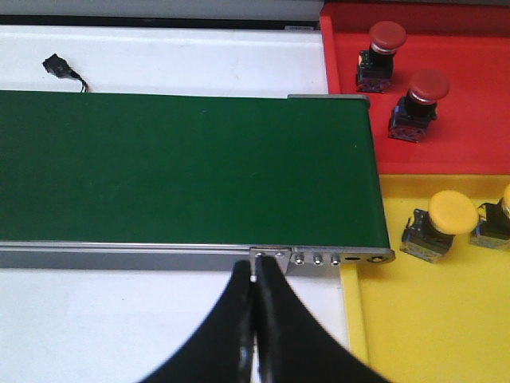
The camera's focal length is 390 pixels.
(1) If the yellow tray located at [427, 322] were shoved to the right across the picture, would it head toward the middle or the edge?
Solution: the edge
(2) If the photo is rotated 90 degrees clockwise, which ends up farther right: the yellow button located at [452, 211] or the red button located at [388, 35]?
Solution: the red button
